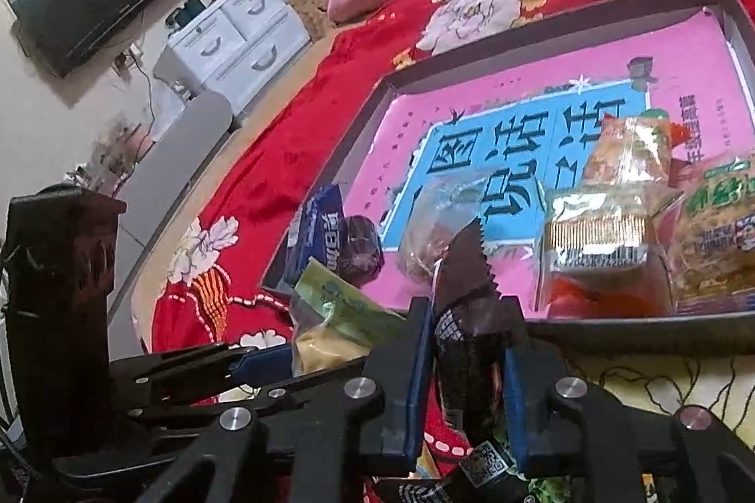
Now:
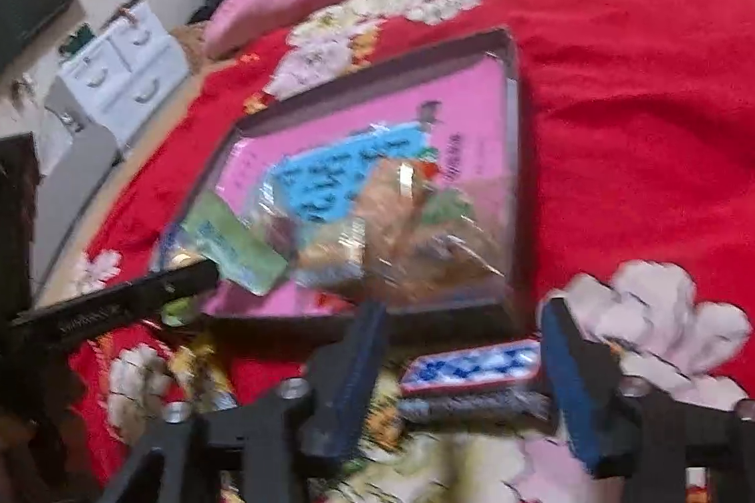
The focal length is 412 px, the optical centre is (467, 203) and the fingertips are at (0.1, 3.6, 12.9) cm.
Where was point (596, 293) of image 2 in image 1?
out of view
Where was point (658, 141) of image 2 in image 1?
out of view
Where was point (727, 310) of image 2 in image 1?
out of view
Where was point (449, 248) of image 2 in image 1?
out of view
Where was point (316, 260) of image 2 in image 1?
[571, 240]
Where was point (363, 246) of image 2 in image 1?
[641, 229]
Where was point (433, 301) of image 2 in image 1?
[728, 304]
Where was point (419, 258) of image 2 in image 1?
[707, 245]
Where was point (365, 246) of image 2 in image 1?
[643, 230]
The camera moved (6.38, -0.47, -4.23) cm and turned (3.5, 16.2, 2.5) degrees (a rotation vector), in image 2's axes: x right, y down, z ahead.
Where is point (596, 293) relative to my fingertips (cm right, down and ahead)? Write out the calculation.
Same point in image 1: out of view, so can't triangulate
Depth by eye ≈ 15.8 cm
Right of the camera ≈ 5.2 cm
Down from the camera ≈ 3.6 cm
Offset = (right, down, depth) − fingertips = (5.2, 3.6, 15.8) − (0.1, 3.6, 12.9) = (5.1, 0.0, 2.9) cm
Between the fingers? no
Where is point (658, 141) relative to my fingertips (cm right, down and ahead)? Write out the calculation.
Same point in image 1: out of view, so can't triangulate
Depth by eye ≈ 20.4 cm
Right of the camera ≈ 10.3 cm
Down from the camera ≈ -3.3 cm
Offset = (right, down, depth) − fingertips = (10.3, -3.3, 20.4) − (0.1, 3.6, 12.9) = (10.2, -6.9, 7.5) cm
Between the fingers? no
